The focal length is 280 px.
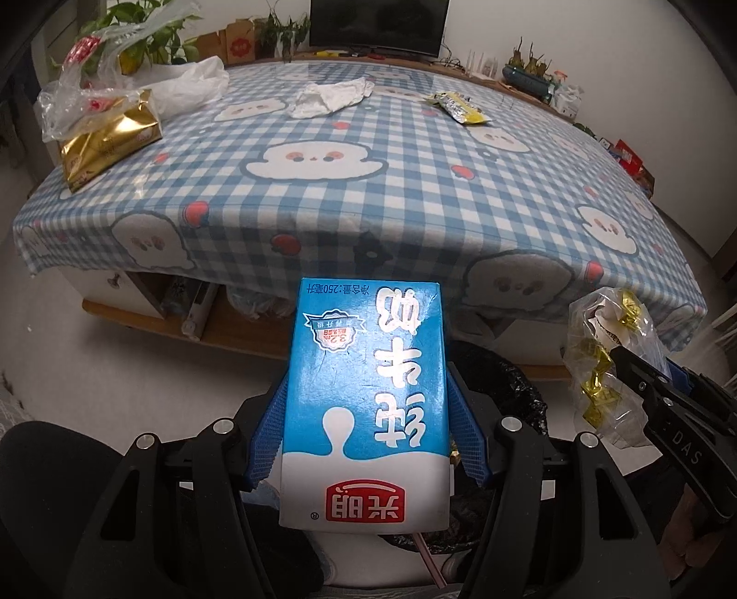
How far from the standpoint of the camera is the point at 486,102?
42.4cm

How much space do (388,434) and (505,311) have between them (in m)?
0.21

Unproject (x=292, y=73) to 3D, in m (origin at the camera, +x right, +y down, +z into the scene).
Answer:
(-0.152, -0.477, 0.431)

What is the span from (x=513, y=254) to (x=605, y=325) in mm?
92

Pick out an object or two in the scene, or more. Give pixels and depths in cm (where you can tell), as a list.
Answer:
- monitor (378, 23)
- yellow snack wrapper (460, 108): 32.6 cm
- checked tablecloth (414, 184): 21.6 cm
- black liner (506, 382): 34.8 cm
- gold packet (110, 138)

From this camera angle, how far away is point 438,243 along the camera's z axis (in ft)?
0.63

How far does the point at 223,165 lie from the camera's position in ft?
0.71

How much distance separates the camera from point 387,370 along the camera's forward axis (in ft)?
0.35

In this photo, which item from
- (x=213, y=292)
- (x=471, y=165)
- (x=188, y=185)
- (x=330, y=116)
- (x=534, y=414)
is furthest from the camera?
(x=213, y=292)

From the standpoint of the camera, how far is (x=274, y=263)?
22.1 cm

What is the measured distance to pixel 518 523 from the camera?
40 mm

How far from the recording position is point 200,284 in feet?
1.46

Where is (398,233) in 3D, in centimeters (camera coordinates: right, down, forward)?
(2.2, -4.8, 19.0)

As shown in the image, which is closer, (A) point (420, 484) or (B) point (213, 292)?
(A) point (420, 484)

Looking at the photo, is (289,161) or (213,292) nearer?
(289,161)

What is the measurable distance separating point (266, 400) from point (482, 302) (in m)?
0.21

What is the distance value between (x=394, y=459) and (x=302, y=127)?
1.025ft

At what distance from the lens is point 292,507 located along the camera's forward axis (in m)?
0.08
